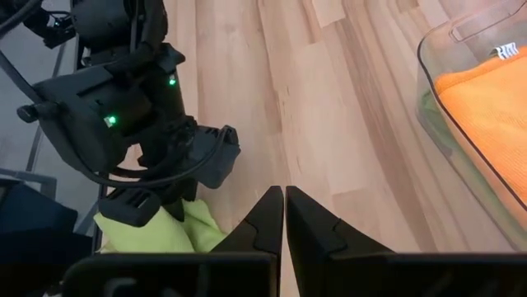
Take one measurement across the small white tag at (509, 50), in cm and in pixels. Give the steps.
Real size ≈ 2.0 cm
Edges: (497, 54), (516, 48)
Apparent size = √((516 - 497)² + (54 - 48)²) = 20 px
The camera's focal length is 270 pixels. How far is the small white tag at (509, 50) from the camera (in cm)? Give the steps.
Depth = focal length × real size / apparent size = 270 × 2.0 / 20 = 27.0 cm
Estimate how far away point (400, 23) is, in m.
0.385
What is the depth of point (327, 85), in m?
0.393
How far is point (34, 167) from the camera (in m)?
1.932
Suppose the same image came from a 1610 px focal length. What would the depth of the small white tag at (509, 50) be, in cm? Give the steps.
Depth = focal length × real size / apparent size = 1610 × 2.0 / 20 = 161.0 cm
